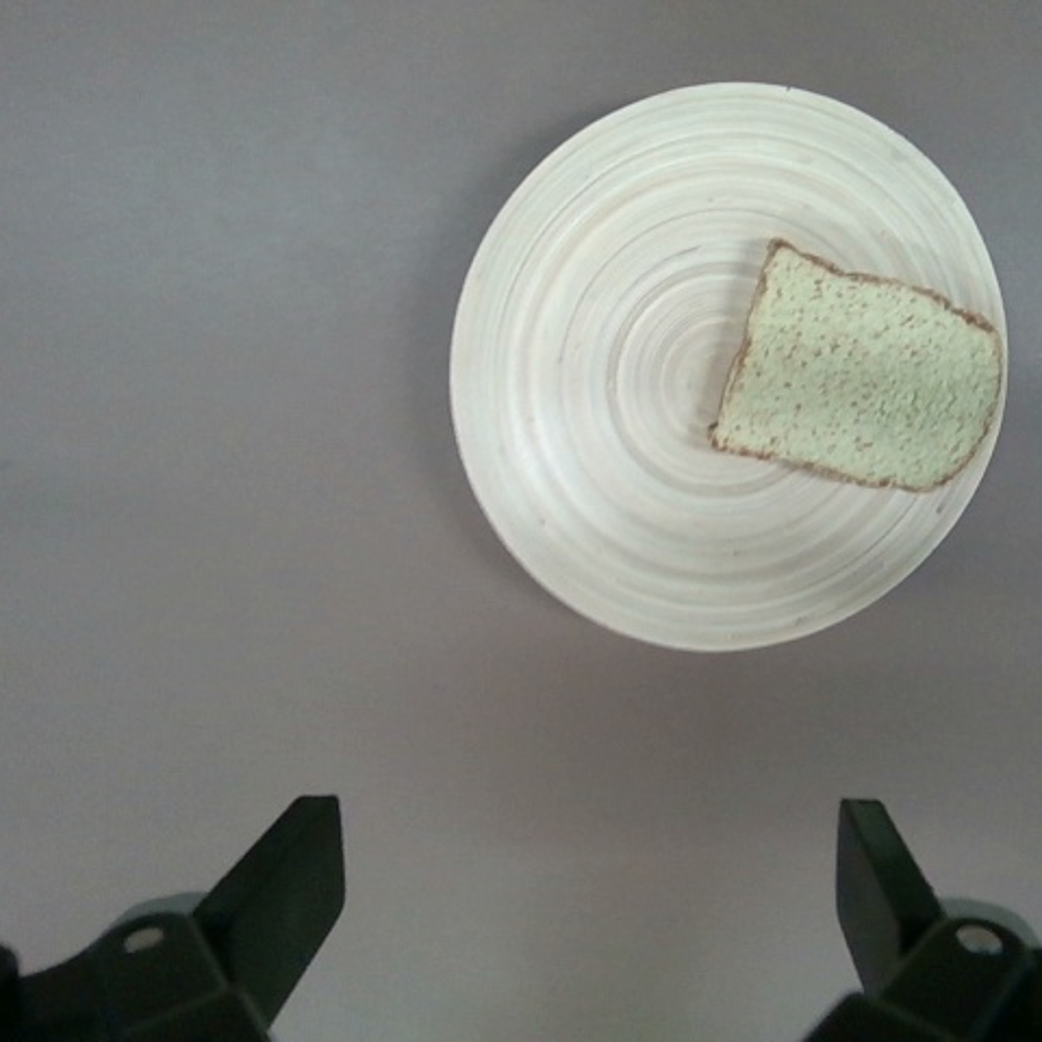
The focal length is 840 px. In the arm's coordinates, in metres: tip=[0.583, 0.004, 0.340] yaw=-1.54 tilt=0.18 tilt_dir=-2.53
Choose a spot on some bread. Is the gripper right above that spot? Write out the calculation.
Bread: at (865, 380)
Spot straight below the gripper: (566, 507)
Gap right in the image ≈ 0.164 m
Gap up in the image ≈ 0.067 m
Image right, in the arm's axes = (cos(yaw), sin(yaw)) = (cos(-1.54), sin(-1.54)) = (0.031, -1.000)
Image up, in the arm's axes = (-sin(yaw), cos(yaw)) = (1.000, 0.031)
Move = gap right × image right + gap up × image up = 0.164 × (0.031, -1.000) + 0.067 × (1.000, 0.031) = (0.072, -0.162) m
New position = tip + move = (0.583, 0.004) + (0.072, -0.162) = (0.655, -0.158) m
Length of the move = √(0.072² + (-0.162)²) = 0.177 m
Lined up (within 0.02 m)? 0.177 ≥ 0.02, so no
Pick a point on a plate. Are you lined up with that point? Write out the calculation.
Plate: at (608, 283)
Spot straight below the gripper: (566, 507)
Gap right in the image ≈ 0.028 m
Gap up in the image ≈ 0.122 m
Image right, in the arm's axes = (cos(yaw), sin(yaw)) = (cos(-1.54), sin(-1.54)) = (0.031, -1.000)
Image up, in the arm's axes = (-sin(yaw), cos(yaw)) = (1.000, 0.031)
Move = gap right × image right + gap up × image up = 0.028 × (0.031, -1.000) + 0.122 × (1.000, 0.031) = (0.123, -0.024) m
New position = tip + move = (0.583, 0.004) + (0.123, -0.024) = (0.706, -0.020) m
Length of the move = √(0.123² + (-0.024)²) = 0.125 m
Lined up (within 0.02 m)? 0.125 ≥ 0.02, so no
